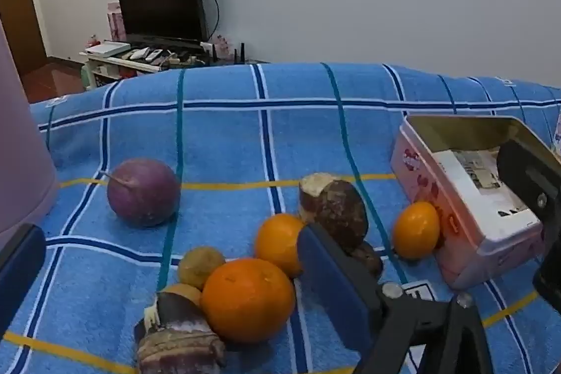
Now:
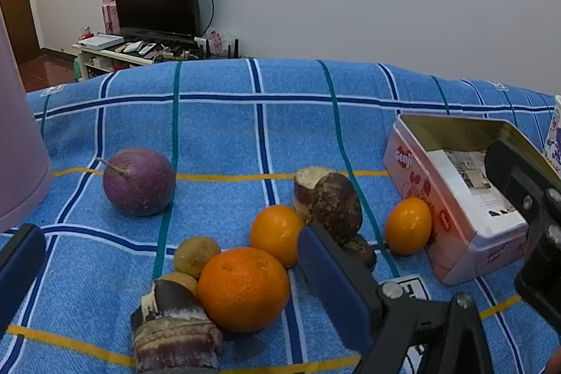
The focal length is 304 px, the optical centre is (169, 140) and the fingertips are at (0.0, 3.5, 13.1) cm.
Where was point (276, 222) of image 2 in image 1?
[281, 231]
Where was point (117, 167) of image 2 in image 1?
[121, 178]
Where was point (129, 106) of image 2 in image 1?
[134, 116]
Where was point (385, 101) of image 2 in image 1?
[391, 103]
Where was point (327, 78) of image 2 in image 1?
[332, 81]
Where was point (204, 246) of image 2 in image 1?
[208, 256]
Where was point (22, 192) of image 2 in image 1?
[28, 204]
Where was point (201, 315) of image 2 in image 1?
[203, 327]
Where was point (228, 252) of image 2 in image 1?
[232, 263]
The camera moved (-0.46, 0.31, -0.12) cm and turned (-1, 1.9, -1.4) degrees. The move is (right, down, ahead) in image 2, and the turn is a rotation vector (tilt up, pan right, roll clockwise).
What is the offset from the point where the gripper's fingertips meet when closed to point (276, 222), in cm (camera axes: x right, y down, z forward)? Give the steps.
Match in image 1: (281, 231)
Lens distortion: too large to triangulate
Estimated depth ≈ 16.7 cm
Right of the camera ≈ 6.3 cm
Down from the camera ≈ 4.8 cm
Offset = (right, down, depth) − fingertips = (6.3, 4.8, 16.7) − (0.0, 3.5, 13.1) = (6.3, 1.3, 3.6) cm
Would closing now pinch that exact spot? no
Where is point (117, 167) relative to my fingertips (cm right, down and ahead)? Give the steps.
Match in image 1: (121, 178)
Lens distortion: small
Corrected for the turn = (121, 178) rotated by (1, -1.9, 1.4) degrees = (110, 172)
Disparity in x = 110 − 117 = -7 px, too small to triangulate
Estimated depth ≈ 20.1 cm
Right of the camera = (x − centre x) × depth / focal length = (117 − 169) × 20.1 / 304 = -3.4 cm
Down from the camera = (y − centre y) × depth / focal length = (167 − 140) × 20.1 / 304 = 1.8 cm
Offset = (right, down, depth) − fingertips = (-3.4, 1.8, 20.1) − (0.0, 3.5, 13.1) = (-3.4, -1.7, 7.0) cm
Would closing now pinch that exact spot? no
